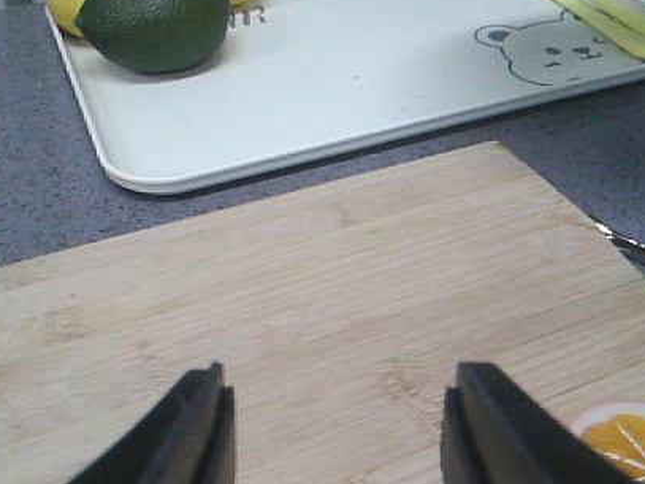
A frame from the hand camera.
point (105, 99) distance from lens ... 45.1 cm
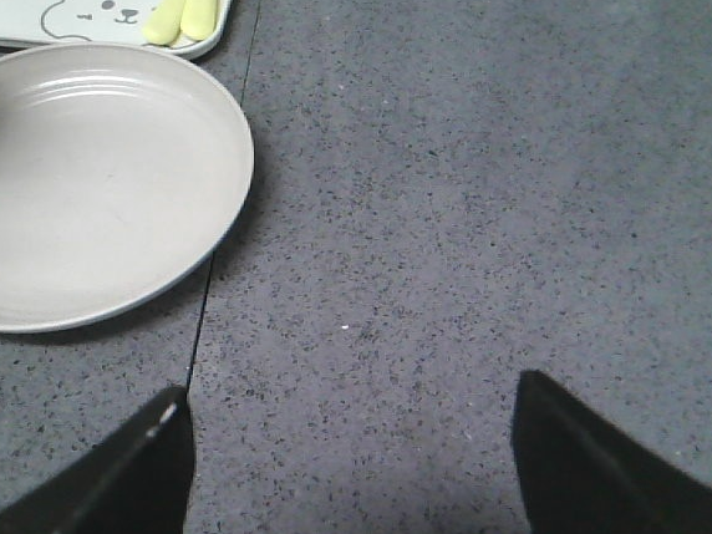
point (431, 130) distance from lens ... 39.1 cm
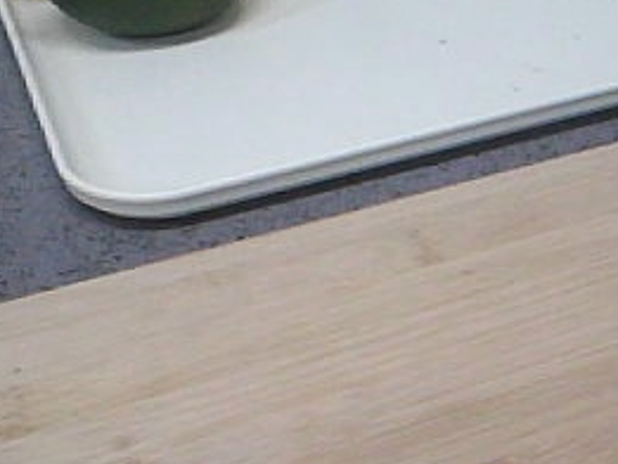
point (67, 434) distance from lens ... 29.2 cm
